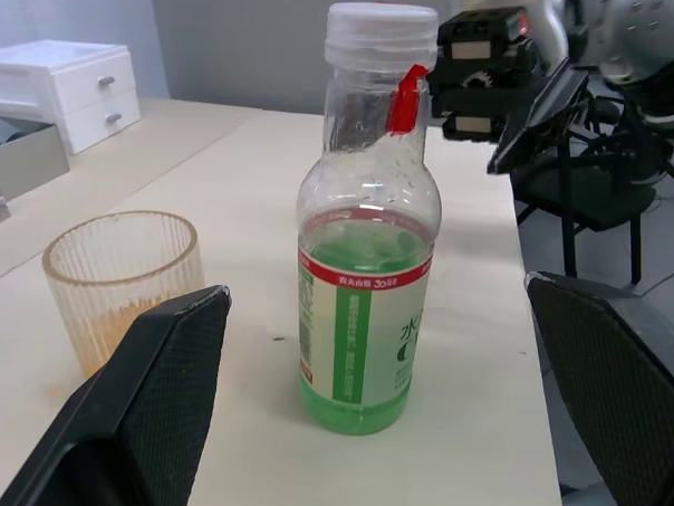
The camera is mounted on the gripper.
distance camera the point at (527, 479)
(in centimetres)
21.3 centimeters
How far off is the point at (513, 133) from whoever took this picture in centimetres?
18.6 centimeters
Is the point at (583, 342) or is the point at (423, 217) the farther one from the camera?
the point at (423, 217)
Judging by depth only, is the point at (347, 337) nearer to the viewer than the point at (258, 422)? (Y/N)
Y
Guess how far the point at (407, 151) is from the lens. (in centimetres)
17.5 centimeters
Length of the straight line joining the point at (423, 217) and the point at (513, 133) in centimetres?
5.4 centimeters
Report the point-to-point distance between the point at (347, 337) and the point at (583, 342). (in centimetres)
12.5 centimeters
